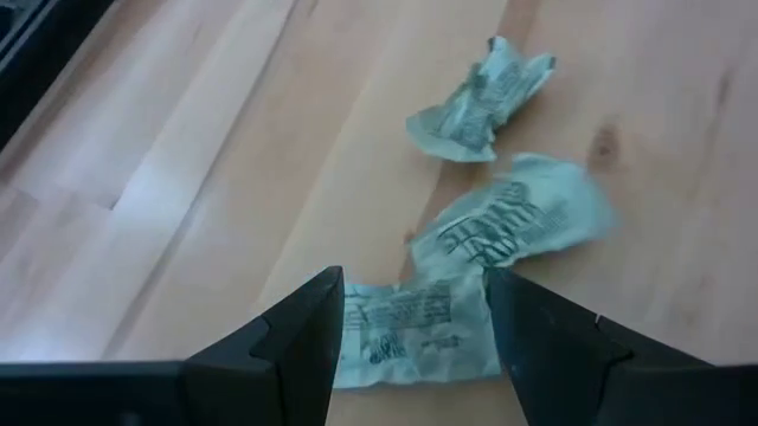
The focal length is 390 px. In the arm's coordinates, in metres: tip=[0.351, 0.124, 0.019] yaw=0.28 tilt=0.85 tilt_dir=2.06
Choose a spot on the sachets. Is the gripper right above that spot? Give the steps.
Sachets: at (413, 331)
Spot straight below the gripper: (417, 283)
Gap right in the image ≈ -0.003 m
Gap up in the image ≈ -0.013 m
Image right, in the arm's axes = (cos(yaw), sin(yaw)) = (cos(0.28), sin(0.28)) = (0.961, 0.276)
Image up, in the arm's axes = (-sin(yaw), cos(yaw)) = (-0.276, 0.961)
Move = gap right × image right + gap up × image up = -0.003 × (0.961, 0.276) + (-0.013) × (-0.276, 0.961) = (0.001, -0.013) m
Goal = tip + move = (0.351, 0.124) + (0.001, -0.013) = (0.352, 0.111) m
Length of the move = √(0.001² + (-0.013)²) = 0.013 m
Lined up (within 0.02 m)? 0.013 < 0.02, so yes
